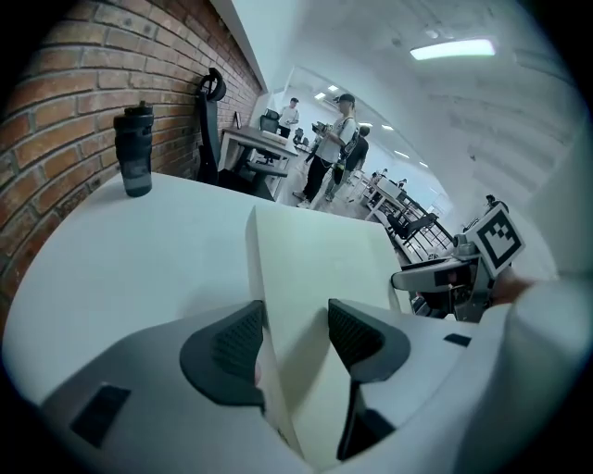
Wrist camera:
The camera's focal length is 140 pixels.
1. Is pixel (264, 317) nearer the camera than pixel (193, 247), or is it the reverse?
pixel (264, 317)
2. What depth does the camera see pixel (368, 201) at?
about 3843mm
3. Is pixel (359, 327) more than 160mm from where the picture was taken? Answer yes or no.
no
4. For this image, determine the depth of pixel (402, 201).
about 3070mm
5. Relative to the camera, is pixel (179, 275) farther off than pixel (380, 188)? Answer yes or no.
no
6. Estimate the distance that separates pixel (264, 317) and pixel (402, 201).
about 4183mm
